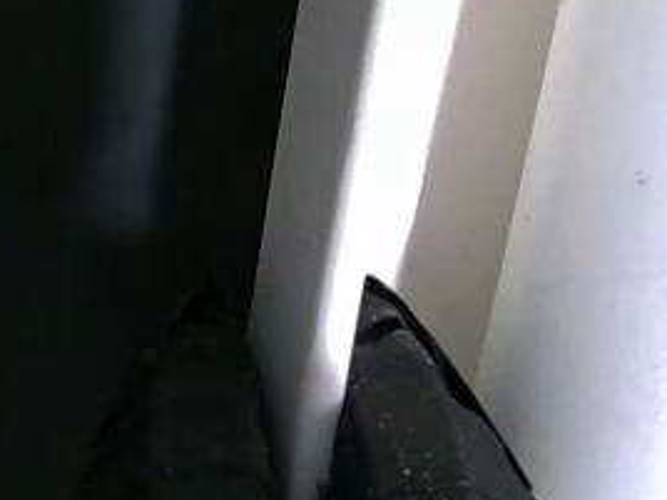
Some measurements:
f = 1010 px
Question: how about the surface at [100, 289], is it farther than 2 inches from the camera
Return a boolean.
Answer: true

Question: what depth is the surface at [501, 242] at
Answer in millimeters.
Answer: 102 millimeters

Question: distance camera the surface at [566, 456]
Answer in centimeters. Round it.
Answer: 9 centimeters

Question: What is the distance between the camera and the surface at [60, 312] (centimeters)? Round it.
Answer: 10 centimeters

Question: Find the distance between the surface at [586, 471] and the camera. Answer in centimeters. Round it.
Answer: 9 centimeters

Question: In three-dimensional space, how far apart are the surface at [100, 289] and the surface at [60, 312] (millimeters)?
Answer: 5 millimeters

